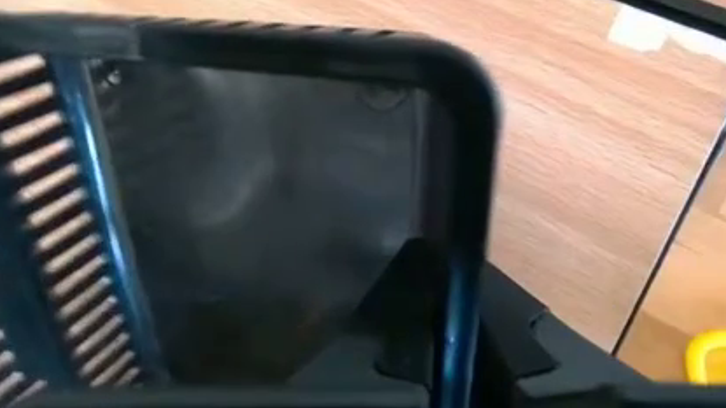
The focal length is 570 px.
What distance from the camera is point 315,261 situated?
0.16 metres

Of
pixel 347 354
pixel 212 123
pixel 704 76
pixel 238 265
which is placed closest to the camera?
pixel 347 354

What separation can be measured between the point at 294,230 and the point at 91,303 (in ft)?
0.21

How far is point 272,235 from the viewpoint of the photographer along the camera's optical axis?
0.16 metres

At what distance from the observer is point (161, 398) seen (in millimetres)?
36

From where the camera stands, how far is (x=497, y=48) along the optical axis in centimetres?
21.1

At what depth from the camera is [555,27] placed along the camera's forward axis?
0.20 m

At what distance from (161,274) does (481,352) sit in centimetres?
12.0

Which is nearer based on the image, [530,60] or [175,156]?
[175,156]

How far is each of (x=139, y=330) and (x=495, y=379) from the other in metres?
0.14

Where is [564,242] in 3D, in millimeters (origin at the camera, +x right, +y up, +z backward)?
(72, -13, -201)

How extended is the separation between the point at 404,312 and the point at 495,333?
11 mm

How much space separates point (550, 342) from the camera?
6.5 cm

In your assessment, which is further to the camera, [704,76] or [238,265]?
[704,76]

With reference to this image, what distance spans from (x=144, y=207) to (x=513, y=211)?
0.410 feet

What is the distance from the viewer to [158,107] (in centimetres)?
14.4

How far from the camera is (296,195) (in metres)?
0.15

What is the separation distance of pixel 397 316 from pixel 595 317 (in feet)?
0.49

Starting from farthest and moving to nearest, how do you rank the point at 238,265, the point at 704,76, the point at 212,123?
the point at 704,76, the point at 238,265, the point at 212,123

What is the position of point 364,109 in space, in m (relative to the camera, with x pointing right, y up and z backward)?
(0.001, 0.022, -0.133)

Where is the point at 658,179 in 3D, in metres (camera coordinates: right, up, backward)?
(0.101, 0.008, -0.190)

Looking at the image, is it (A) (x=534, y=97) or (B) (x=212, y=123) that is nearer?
(B) (x=212, y=123)

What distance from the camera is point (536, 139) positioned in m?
0.20
